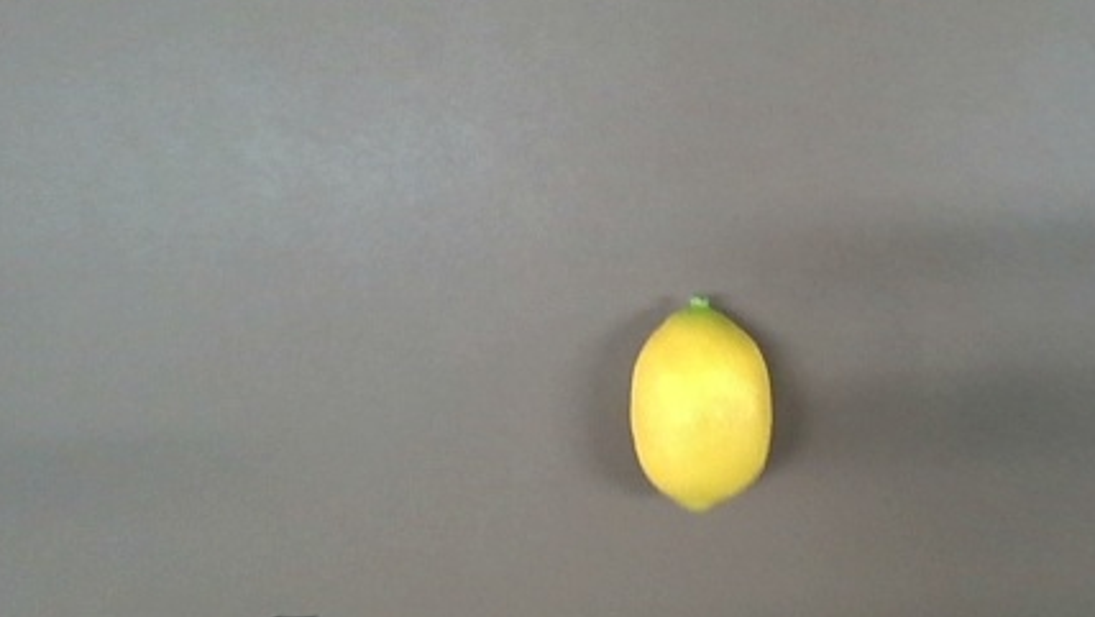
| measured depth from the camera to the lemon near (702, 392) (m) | 0.425 |
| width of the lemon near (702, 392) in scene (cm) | 6.0 |
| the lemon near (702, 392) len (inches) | 3.7 |
